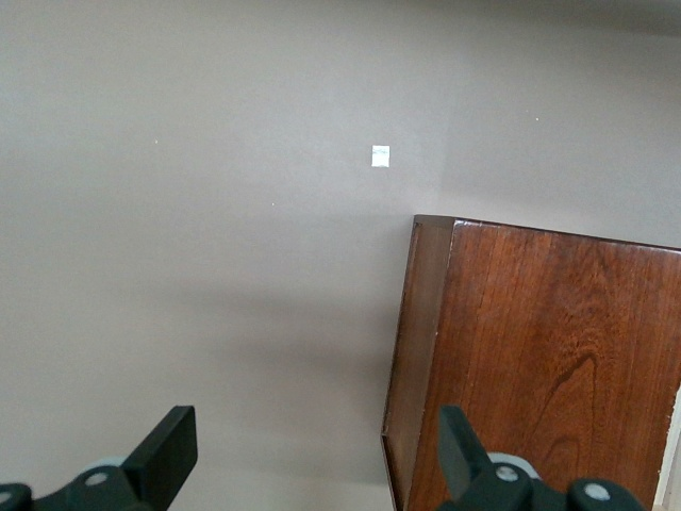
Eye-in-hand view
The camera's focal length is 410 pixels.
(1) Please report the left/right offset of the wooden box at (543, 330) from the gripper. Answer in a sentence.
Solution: The off-center distance of the wooden box at (543, 330) from the gripper centerline is 20.5 cm to the right.
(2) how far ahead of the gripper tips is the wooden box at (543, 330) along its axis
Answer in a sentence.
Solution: The wooden box at (543, 330) lies ahead of the gripper tips, along the gripper axis, by 23.5 cm.
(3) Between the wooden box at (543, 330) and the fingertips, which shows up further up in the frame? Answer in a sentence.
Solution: The wooden box at (543, 330) is further up in the frame.
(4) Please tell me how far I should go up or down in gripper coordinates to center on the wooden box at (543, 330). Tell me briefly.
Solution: The gripper should go 2.7 cm down.
